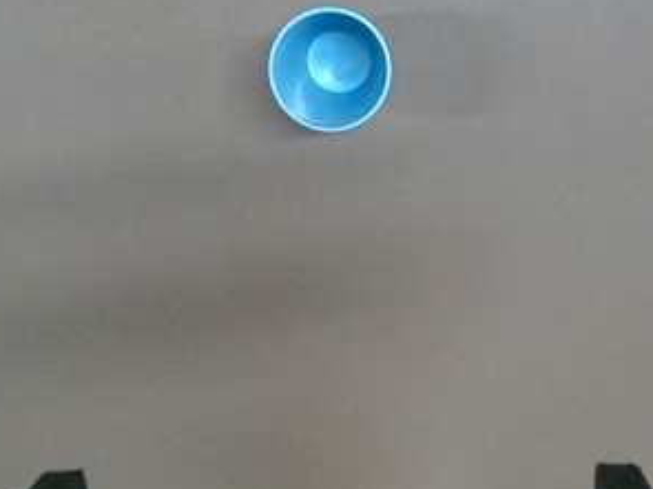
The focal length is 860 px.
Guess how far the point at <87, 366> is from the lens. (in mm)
716 mm.

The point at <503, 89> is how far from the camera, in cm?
62.1 cm.

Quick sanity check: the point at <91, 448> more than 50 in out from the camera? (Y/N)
N.

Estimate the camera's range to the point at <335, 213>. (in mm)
662 mm.

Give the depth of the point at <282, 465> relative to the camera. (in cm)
72.4 cm.

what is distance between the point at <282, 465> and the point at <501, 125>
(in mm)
330 mm.

